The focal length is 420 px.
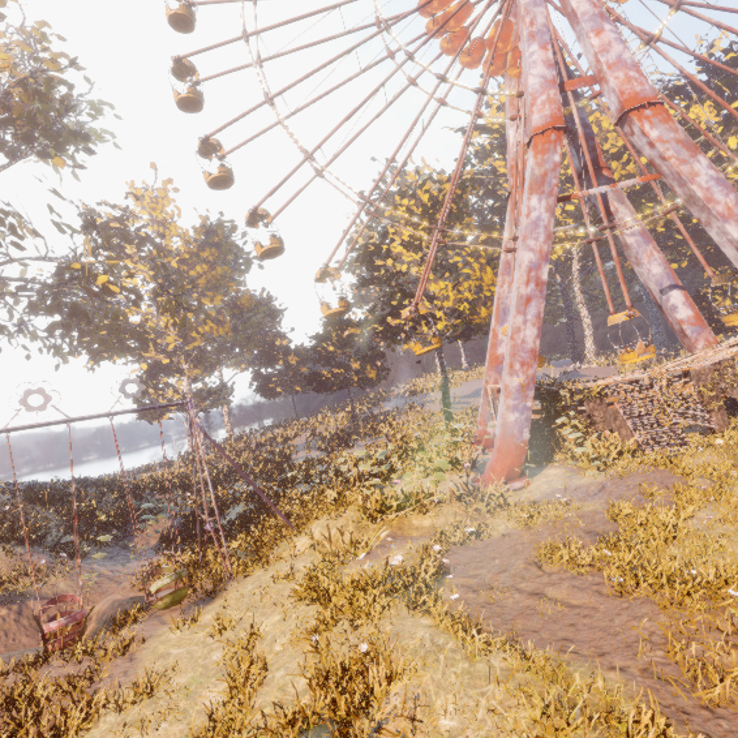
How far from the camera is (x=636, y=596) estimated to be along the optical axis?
26.5 feet

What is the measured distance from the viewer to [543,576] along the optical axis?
9.56 meters

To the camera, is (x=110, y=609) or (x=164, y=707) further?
(x=110, y=609)

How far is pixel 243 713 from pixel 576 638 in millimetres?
6045

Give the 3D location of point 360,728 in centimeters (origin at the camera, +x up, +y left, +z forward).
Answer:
(-526, 11, 632)

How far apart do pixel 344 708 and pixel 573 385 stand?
18406 mm

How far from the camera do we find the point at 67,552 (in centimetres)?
1835

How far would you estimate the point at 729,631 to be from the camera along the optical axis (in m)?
6.45

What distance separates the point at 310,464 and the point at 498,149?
45172mm

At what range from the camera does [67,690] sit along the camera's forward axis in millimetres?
9418

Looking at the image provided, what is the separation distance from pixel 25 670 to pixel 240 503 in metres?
14.3

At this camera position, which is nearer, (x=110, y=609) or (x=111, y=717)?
(x=111, y=717)

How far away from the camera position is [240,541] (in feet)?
61.9

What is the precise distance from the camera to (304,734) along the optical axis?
6.66 m

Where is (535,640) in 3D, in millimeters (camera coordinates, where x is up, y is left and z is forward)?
(-4943, -3045, 7700)

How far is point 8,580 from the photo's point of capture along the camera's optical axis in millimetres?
15233

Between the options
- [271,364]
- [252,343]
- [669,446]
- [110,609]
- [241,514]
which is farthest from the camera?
[252,343]

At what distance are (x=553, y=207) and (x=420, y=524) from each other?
14949mm

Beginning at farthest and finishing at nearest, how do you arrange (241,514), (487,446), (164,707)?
(487,446) → (241,514) → (164,707)

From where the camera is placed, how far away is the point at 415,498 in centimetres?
1582

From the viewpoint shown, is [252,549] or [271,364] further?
[271,364]

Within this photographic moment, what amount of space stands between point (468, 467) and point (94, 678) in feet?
49.2

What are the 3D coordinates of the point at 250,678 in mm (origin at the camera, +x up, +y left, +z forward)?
(-6135, 2325, 8587)
